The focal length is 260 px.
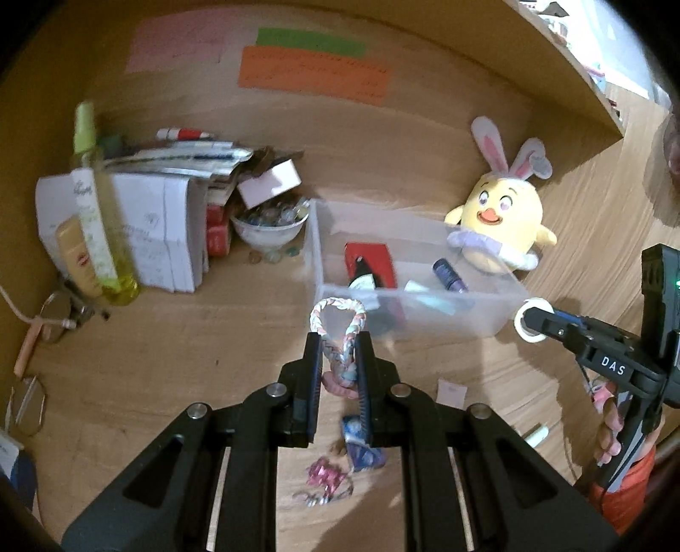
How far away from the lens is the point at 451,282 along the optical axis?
34.0cm

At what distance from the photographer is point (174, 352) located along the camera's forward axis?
0.203m

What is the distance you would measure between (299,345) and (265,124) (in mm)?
291

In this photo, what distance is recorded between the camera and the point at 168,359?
195mm

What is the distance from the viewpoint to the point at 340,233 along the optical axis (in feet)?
1.158

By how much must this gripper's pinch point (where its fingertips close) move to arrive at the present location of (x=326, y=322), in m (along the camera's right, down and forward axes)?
(-0.007, -0.008, 0.012)

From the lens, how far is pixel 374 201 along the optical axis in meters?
0.431

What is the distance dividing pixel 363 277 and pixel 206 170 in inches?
7.50

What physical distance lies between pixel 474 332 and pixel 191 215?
343 mm

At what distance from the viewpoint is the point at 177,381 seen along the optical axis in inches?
7.18

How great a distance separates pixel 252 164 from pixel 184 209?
0.112 metres

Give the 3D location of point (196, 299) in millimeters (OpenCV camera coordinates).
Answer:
(-160, 28, 260)

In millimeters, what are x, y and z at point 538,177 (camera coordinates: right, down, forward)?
(385, -188, 372)

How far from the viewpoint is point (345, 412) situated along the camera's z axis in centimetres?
19.9

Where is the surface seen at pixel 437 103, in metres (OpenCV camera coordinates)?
(0.158, -0.275, 0.333)

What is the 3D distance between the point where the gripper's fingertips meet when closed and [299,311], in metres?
0.156

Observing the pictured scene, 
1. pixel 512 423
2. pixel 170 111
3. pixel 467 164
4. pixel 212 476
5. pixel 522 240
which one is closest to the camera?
pixel 212 476

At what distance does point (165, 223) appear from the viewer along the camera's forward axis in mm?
204

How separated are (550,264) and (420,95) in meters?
0.373

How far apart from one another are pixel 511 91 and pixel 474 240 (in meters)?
0.314

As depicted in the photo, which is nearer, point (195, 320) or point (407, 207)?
point (195, 320)

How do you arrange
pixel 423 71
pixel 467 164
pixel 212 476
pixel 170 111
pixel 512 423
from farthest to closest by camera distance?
1. pixel 467 164
2. pixel 423 71
3. pixel 170 111
4. pixel 512 423
5. pixel 212 476

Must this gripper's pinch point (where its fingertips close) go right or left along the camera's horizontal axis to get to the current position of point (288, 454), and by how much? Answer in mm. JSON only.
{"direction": "left", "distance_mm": 39}

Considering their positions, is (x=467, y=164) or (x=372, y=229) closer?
(x=372, y=229)

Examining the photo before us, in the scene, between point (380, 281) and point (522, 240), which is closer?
point (380, 281)

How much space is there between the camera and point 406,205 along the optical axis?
1.481ft

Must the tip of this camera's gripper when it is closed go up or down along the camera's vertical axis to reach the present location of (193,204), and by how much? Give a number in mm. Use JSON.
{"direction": "up", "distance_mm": 103}
